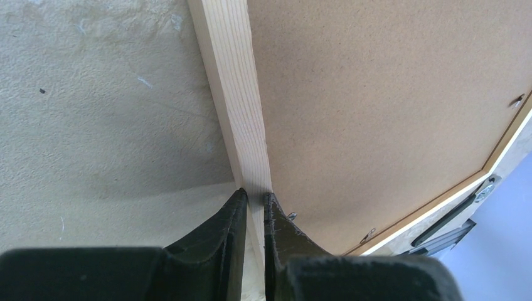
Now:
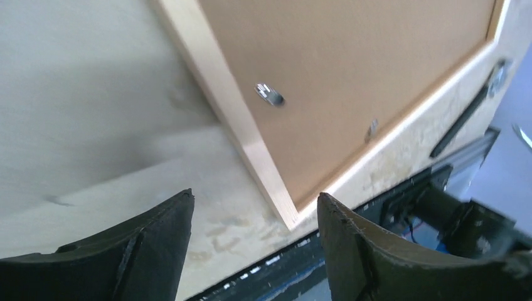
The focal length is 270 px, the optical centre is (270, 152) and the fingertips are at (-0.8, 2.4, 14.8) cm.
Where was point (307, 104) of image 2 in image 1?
[324, 223]
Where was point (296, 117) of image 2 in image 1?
[312, 232]
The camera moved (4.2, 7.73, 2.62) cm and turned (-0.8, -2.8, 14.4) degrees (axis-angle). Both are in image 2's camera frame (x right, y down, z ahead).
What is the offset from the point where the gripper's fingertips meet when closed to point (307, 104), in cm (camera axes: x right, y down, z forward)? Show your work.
In image 1: (324, 223)
Lens distortion: small
Without the rotation = (324, 223) rotated by (0.8, 2.8, -14.4) degrees = (353, 202)
Parallax in y = 202 - 104 = 98 px
Pixels from centre = 202 - 152 = 50 px
Depth = (focal length * move down - pixels from centre * move ahead) / parallax = (270 * 7.73 - 50 * 2.62) / 98 = (2087.1 - 131) / 98 = 1956.1 / 98 = 20.0 cm
Right of the camera = (x - centre x) * depth / focal length = (307 - 270) * 20.0 / 270 = 2.7 cm
Down from the camera = (y - centre y) * depth / focal length = (104 - 152) * 20.0 / 270 = -3.6 cm
From the fingertips = (right, down, depth) - fingertips = (2.7, -3.6, 20.0) - (-0.8, 2.4, 14.8) = (3.5, -6.0, 5.2) cm
Between the fingers? no
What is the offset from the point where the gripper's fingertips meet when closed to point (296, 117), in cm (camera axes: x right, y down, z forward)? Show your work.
In image 1: (312, 232)
Lens distortion: small
Without the rotation = (312, 232) rotated by (0.8, 2.8, -14.4) degrees = (344, 214)
Parallax in y = 214 - 117 = 97 px
Pixels from centre = 214 - 152 = 62 px
Depth = (focal length * move down - pixels from centre * move ahead) / parallax = (270 * 7.73 - 62 * 2.62) / 97 = (2087.1 - 162.44) / 97 = 1924.66 / 97 = 19.8 cm
Right of the camera = (x - centre x) * depth / focal length = (296 - 270) * 19.8 / 270 = 1.9 cm
Down from the camera = (y - centre y) * depth / focal length = (117 - 152) * 19.8 / 270 = -2.6 cm
From the fingertips = (right, down, depth) - fingertips = (1.9, -2.6, 19.8) - (-0.8, 2.4, 14.8) = (2.7, -5.0, 5.0) cm
Between the fingers? no
